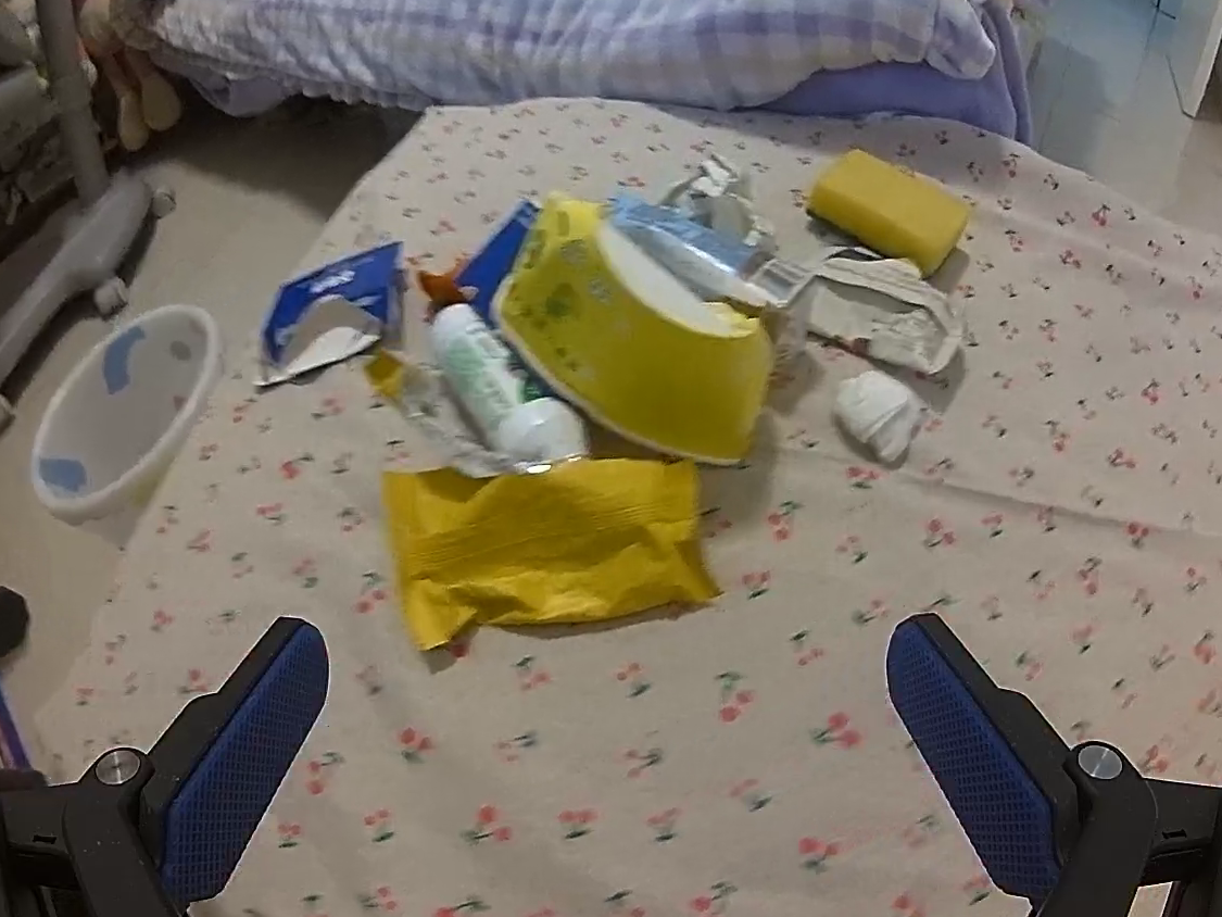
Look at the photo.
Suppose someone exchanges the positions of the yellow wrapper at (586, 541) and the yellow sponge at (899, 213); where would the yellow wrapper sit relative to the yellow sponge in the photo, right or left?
right
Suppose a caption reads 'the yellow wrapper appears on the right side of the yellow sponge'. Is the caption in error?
yes
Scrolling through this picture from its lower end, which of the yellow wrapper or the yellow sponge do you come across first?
the yellow wrapper
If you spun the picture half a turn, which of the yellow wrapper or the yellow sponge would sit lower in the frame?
the yellow sponge
